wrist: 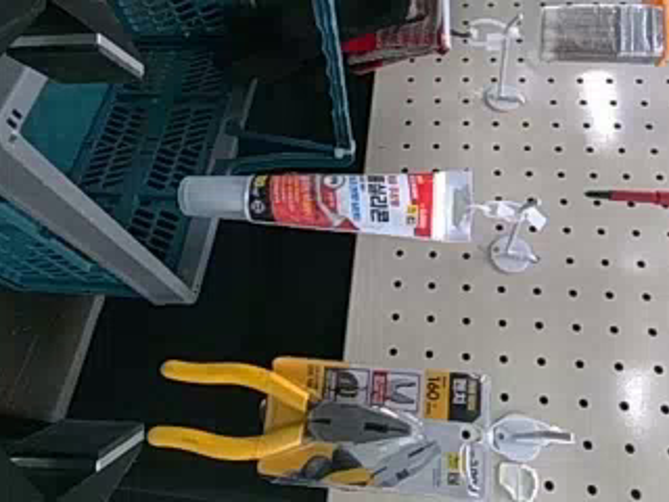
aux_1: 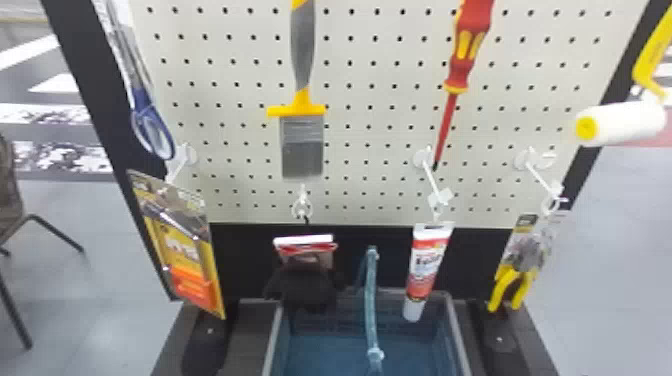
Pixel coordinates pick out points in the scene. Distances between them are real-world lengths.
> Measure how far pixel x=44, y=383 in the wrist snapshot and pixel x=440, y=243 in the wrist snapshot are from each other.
15.3in
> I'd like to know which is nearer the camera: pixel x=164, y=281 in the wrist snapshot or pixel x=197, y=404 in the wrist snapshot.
pixel x=164, y=281 in the wrist snapshot
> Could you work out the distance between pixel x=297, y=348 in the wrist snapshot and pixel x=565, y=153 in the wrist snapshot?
12.3in
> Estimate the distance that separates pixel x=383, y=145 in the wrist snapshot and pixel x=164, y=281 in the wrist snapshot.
9.8in
